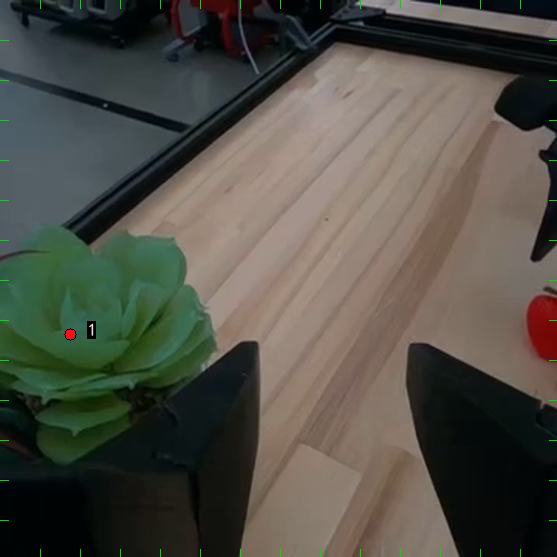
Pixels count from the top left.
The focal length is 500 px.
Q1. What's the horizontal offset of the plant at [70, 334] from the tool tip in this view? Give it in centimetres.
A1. Left 8.6 centimetres.

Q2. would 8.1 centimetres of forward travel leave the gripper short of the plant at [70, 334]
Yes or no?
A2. No.

